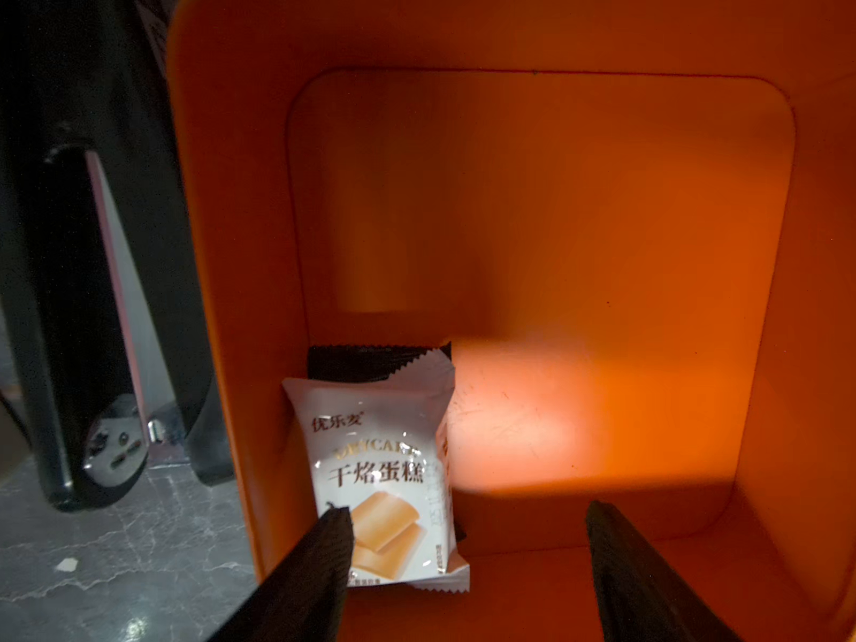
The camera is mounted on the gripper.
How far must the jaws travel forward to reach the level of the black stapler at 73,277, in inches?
~1.4 in
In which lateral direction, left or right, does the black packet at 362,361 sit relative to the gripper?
Left
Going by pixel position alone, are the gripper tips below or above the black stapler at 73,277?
Below
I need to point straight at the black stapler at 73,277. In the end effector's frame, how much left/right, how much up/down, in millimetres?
114 mm to the left, then 51 mm up
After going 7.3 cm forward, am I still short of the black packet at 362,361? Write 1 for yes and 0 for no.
0
